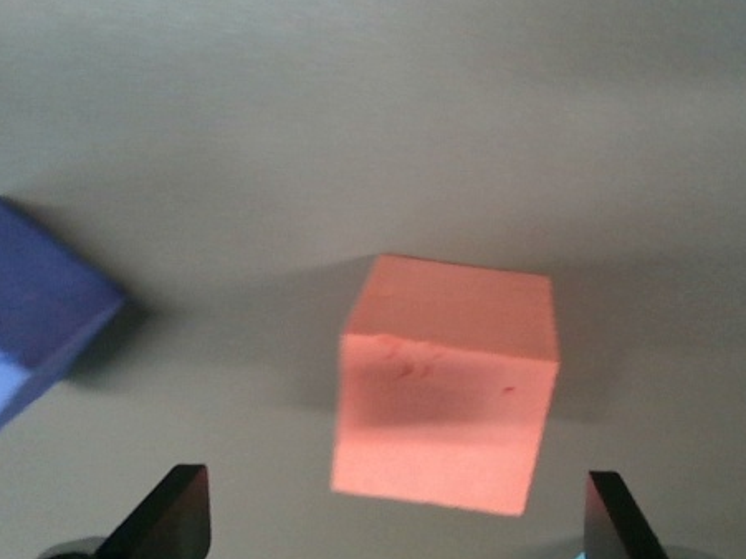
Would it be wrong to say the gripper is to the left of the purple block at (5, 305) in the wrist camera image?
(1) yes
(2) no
1

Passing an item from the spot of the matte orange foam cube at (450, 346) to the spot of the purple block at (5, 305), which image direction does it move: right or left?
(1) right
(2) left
2

